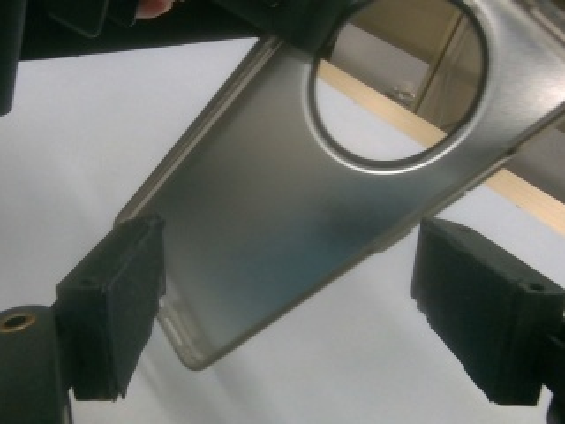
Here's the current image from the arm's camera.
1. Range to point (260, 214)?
About 5.4 in.
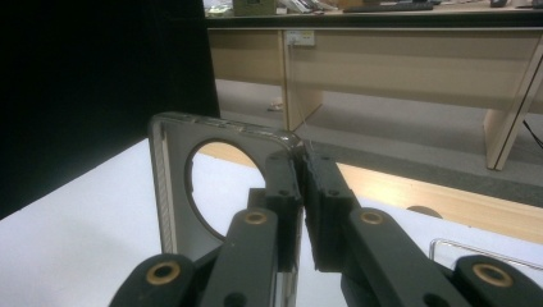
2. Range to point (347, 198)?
About 2.9 in.
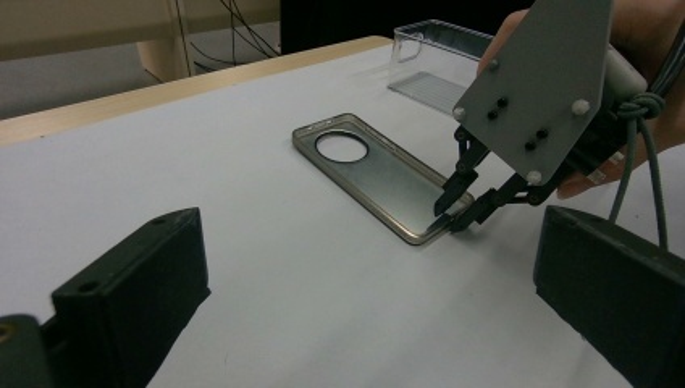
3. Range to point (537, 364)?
About 7.8 in.
